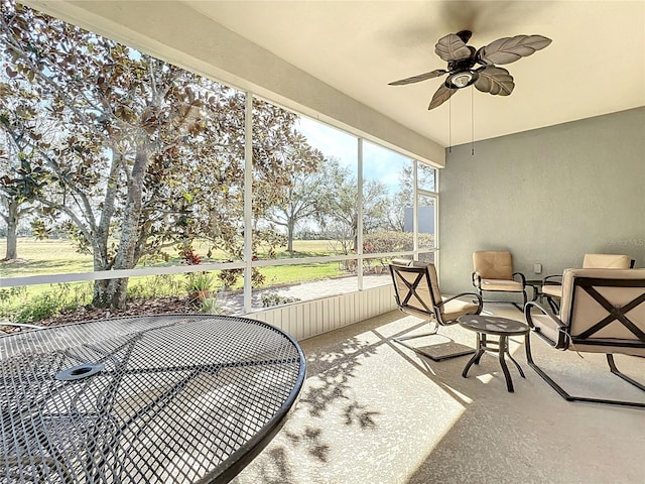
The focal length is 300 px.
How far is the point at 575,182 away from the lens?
4754 mm

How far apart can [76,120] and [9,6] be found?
68 centimetres

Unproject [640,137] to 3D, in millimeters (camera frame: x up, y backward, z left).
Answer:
(1471, -4262, -4484)

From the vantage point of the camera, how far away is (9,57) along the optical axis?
180cm

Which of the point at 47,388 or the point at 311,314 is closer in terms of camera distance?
the point at 47,388

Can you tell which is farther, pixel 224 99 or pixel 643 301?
pixel 224 99

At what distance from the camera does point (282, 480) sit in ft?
4.87

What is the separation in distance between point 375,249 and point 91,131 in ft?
11.9

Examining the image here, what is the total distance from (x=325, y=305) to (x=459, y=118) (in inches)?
136

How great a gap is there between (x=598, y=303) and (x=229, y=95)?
3.39m

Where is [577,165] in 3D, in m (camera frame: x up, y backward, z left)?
(1.19, -4.73, -4.00)

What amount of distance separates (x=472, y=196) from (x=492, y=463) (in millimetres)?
5063

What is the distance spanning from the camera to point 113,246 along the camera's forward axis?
7.25 ft

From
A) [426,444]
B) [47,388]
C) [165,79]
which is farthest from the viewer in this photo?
[165,79]

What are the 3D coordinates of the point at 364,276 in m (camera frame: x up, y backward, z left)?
(-0.51, -4.43, -0.61)

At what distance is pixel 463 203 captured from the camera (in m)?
5.89

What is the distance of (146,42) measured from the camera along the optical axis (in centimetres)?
223

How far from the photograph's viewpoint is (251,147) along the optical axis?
301cm

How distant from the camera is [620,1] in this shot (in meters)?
2.31

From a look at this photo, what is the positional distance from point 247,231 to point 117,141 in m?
1.25

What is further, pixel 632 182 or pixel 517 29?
pixel 632 182

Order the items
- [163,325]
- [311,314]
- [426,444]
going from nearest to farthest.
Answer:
[163,325] → [426,444] → [311,314]

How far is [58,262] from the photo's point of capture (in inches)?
77.7
